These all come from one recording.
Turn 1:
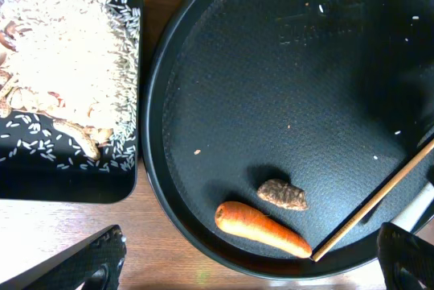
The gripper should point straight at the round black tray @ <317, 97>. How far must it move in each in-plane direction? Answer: 2.6 inches to the right / 0.0 inches up.
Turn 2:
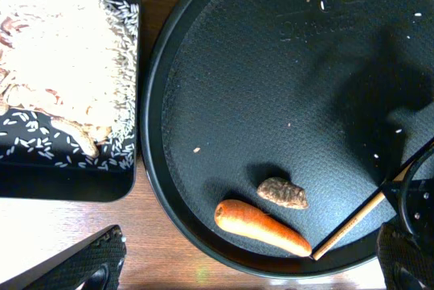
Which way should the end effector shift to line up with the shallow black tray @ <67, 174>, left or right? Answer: Left.
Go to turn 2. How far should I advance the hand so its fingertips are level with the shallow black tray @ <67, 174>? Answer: Approx. 5.1 inches.
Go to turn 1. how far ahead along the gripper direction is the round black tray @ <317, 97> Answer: Approx. 7.4 inches.
